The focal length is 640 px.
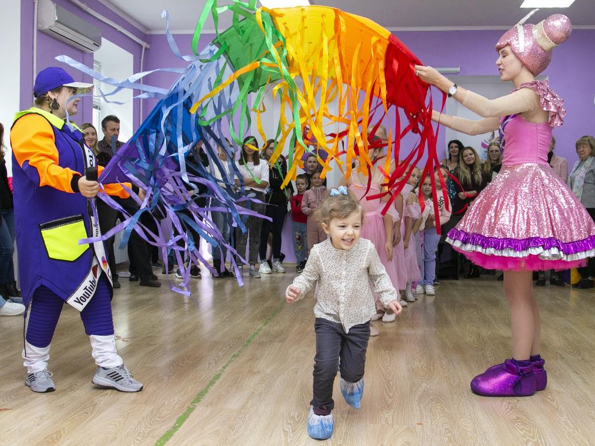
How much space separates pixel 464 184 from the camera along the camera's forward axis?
6.56 m

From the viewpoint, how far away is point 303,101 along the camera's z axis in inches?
86.5

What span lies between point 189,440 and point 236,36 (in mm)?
1502

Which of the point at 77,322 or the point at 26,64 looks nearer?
the point at 77,322

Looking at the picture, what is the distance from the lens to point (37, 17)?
5898mm

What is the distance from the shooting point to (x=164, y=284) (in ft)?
19.8

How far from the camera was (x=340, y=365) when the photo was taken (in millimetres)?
2341

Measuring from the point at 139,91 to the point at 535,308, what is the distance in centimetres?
639

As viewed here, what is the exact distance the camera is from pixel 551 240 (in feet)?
7.74

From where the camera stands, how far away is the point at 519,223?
2391 millimetres

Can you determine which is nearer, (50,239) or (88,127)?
(50,239)

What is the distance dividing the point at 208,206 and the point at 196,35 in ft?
2.86

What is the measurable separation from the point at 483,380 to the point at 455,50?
629 centimetres

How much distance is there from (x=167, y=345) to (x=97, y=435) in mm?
1323

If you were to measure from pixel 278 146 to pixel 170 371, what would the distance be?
3.85ft

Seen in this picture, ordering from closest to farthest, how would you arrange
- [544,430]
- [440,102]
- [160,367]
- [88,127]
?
[544,430], [160,367], [88,127], [440,102]

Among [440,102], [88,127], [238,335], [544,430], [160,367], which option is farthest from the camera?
[440,102]

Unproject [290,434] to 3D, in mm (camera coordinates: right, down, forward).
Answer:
(-25, 714, 2143)

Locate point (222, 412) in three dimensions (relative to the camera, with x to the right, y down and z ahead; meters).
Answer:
(-0.28, 0.70, 2.35)

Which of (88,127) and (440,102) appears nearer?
(88,127)

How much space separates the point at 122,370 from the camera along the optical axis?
264 cm

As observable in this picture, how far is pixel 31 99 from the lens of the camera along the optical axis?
587 cm

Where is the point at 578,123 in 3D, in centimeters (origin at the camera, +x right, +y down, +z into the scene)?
(348, -124, 780)
